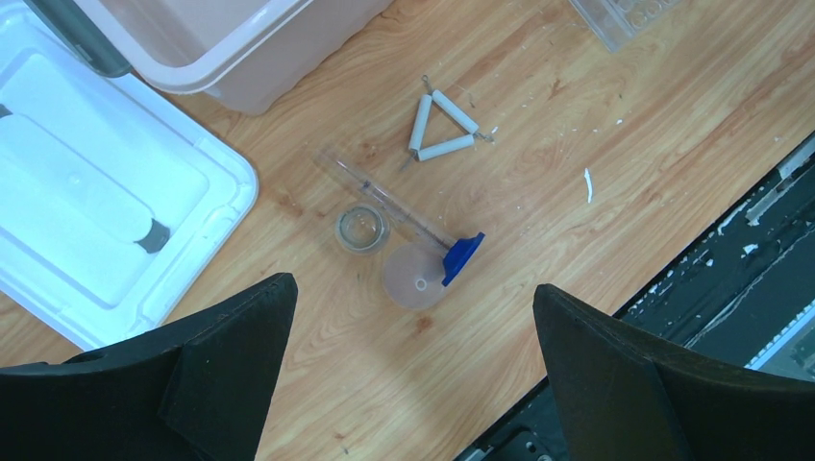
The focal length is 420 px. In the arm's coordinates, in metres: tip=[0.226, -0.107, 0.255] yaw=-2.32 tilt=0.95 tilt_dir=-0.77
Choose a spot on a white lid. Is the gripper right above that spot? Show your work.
White lid: at (120, 175)
Going straight down, the gripper lands at: (408, 274)
Gap right in the image ≈ -0.270 m
Gap up in the image ≈ 0.086 m
Image right, in the arm's axes = (cos(yaw), sin(yaw)) = (cos(-2.32), sin(-2.32)) = (-0.681, -0.732)
Image up, in the arm's axes = (-sin(yaw), cos(yaw)) = (0.732, -0.681)
Move = gap right × image right + gap up × image up = -0.270 × (-0.681, -0.732) + 0.086 × (0.732, -0.681) = (0.247, 0.139) m
New position = tip + move = (0.226, -0.107) + (0.247, 0.139) = (0.473, 0.032) m
Length of the move = √(0.247² + 0.139²) = 0.283 m
Lined up (within 0.02 m)? 0.283 ≥ 0.02, so no
